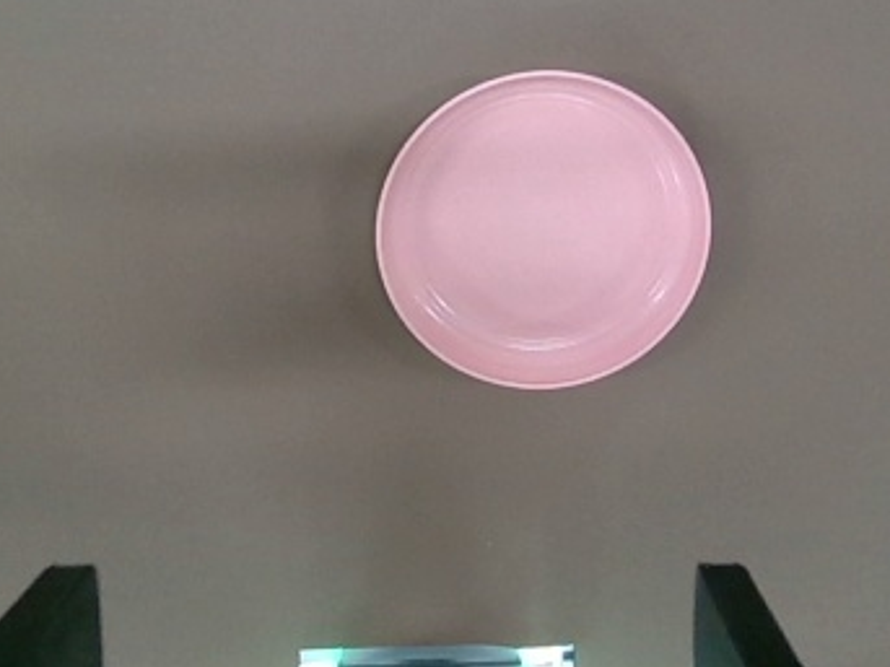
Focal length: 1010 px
Input: From this photo, how wide is the plate at [546, 206] in metres?
Output: The estimated width of the plate at [546, 206] is 0.197 m.
Input: Depth to the plate at [546, 206], please. [metres]
Output: The camera is separated from the plate at [546, 206] by 0.610 m.
